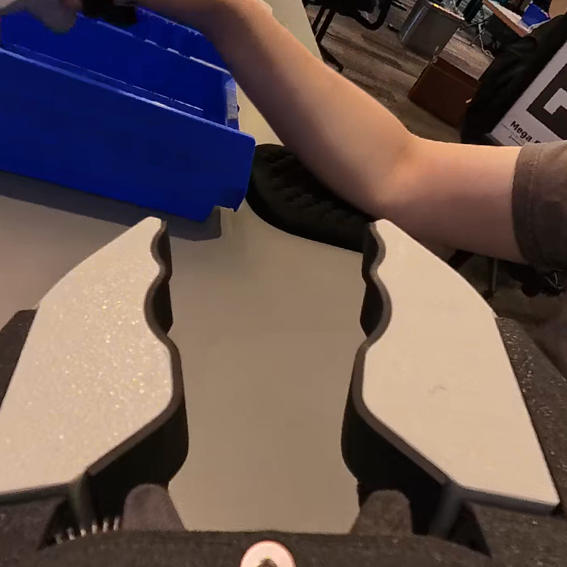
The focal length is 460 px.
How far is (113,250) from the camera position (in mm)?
108

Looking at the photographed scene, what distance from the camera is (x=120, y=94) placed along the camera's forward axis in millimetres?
283

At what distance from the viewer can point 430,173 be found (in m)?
0.46

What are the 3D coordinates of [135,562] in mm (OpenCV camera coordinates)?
(-16, 30, 52)

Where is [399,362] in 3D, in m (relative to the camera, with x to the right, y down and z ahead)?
(0.020, 0.013, 0.083)

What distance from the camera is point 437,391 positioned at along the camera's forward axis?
78mm

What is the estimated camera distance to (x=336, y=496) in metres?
0.29

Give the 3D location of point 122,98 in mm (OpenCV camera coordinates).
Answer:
(-105, -121, 286)

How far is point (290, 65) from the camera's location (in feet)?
1.33

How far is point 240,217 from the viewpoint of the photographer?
42.0cm

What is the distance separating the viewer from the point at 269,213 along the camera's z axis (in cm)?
42.6

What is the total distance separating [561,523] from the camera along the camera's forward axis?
0.06m
